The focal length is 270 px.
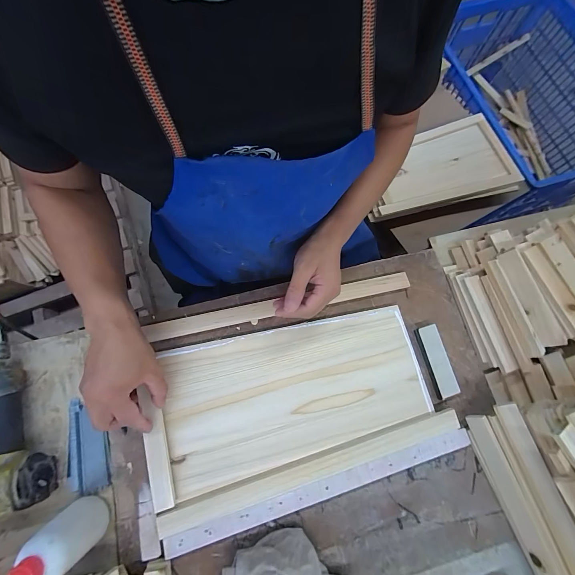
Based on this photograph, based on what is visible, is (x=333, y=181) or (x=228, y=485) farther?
(x=228, y=485)

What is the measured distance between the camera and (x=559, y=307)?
407mm

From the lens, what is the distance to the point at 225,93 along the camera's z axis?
0.843 feet

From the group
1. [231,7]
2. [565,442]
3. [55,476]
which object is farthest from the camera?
[55,476]

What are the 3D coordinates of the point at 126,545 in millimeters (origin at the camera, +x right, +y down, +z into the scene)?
(-225, 360, 374)

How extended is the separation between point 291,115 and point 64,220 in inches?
12.45

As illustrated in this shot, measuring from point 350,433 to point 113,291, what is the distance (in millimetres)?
394

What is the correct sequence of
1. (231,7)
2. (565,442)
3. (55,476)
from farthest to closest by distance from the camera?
1. (55,476)
2. (565,442)
3. (231,7)

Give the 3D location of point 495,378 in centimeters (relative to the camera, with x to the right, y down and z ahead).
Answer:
(34.3, 15.1, 44.2)

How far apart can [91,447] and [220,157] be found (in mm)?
450

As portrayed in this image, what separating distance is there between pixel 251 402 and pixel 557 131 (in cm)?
178.9

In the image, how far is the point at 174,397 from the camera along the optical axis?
406 millimetres

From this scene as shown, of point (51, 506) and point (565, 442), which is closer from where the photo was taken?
point (565, 442)

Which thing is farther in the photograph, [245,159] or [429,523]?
[429,523]

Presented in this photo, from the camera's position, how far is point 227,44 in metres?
0.24

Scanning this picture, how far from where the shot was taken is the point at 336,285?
369 millimetres

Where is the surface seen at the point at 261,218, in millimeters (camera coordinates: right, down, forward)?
(-30, -78, 302)

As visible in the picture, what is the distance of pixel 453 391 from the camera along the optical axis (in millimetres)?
417

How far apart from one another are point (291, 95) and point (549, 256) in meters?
0.46

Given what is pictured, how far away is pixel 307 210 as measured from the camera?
0.33 meters

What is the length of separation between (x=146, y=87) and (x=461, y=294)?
0.50 metres

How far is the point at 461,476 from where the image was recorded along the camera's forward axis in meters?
0.41

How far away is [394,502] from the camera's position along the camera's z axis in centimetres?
39.6
